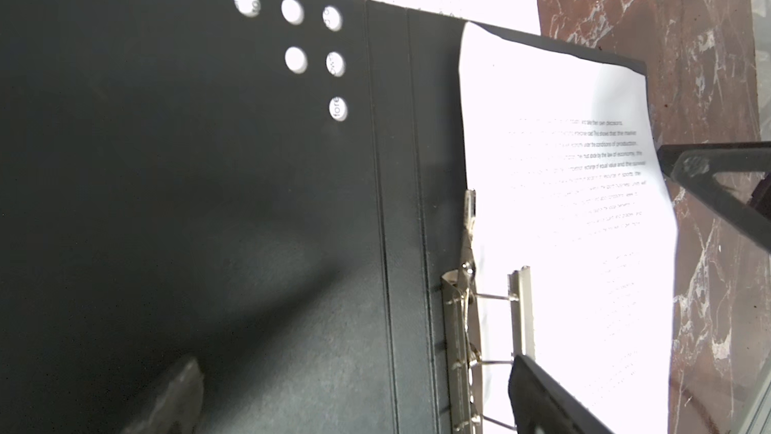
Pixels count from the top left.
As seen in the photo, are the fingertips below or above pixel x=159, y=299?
In the photo, the fingertips are below pixel x=159, y=299.
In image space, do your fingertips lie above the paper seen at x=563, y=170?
No.
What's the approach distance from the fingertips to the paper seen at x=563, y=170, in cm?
About 11.0 centimetres along the axis.
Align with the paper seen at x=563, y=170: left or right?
Right, no doubt.
